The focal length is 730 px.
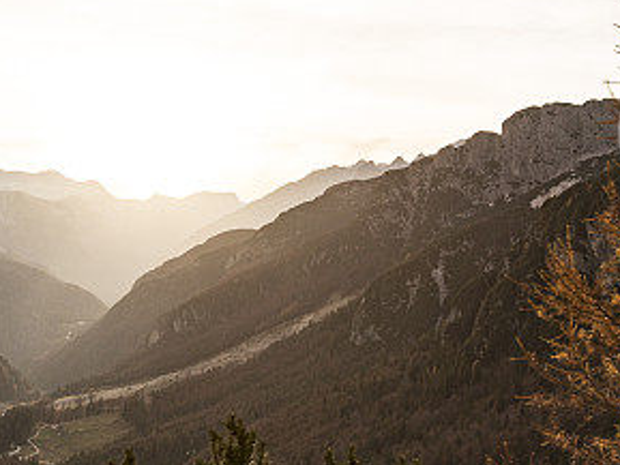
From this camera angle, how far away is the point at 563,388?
40.0ft

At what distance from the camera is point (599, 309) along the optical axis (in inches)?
351

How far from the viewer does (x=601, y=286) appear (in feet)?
30.9

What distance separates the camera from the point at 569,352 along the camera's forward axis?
30.1 ft

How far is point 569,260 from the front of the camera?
928 cm
